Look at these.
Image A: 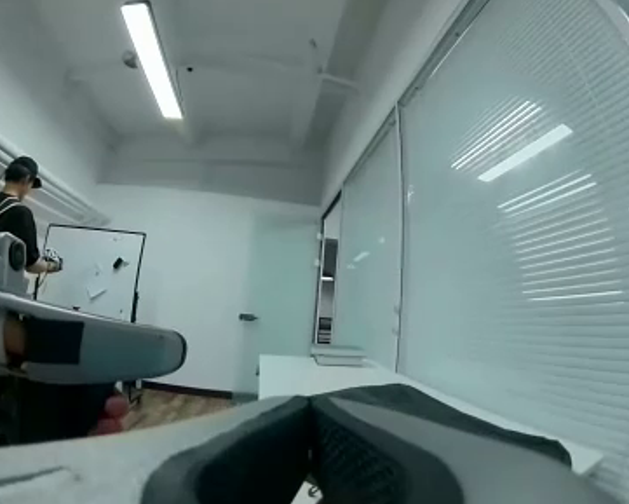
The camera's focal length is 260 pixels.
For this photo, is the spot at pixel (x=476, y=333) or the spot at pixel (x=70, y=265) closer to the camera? spot at pixel (x=476, y=333)
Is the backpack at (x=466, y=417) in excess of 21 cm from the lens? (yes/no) yes
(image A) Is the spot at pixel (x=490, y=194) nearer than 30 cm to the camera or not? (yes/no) no
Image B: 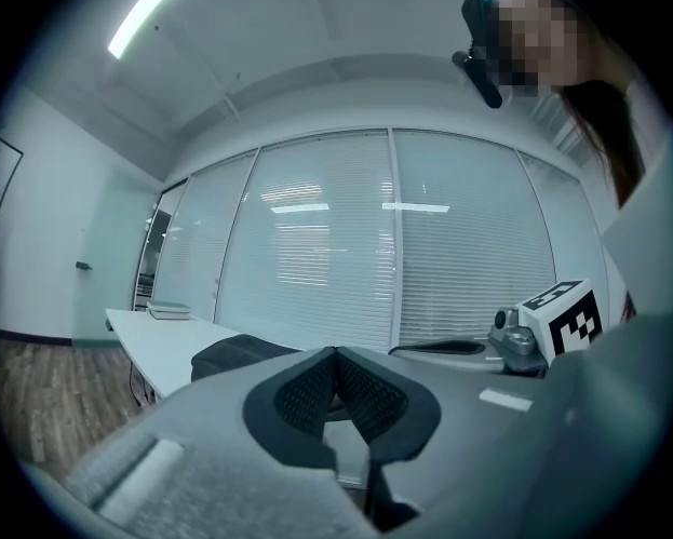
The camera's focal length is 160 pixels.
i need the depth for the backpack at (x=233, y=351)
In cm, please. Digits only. 39.1
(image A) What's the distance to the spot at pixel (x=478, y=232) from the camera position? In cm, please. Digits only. 81.2
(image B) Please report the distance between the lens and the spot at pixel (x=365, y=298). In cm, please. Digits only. 80.5
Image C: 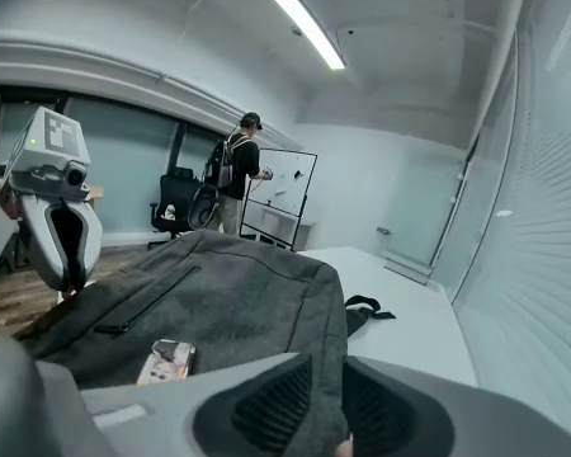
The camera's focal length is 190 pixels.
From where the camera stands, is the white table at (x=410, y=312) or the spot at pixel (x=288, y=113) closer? white table at (x=410, y=312)
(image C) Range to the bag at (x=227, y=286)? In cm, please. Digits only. 28.0
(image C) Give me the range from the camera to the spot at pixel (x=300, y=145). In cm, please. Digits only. 388.6
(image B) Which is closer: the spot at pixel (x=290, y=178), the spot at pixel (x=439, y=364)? spot at pixel (x=439, y=364)
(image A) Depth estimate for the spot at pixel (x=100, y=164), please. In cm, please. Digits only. 313.5
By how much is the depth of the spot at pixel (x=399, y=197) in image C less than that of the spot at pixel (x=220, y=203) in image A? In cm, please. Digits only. 81.2
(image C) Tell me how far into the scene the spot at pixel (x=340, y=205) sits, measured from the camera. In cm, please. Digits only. 320.2
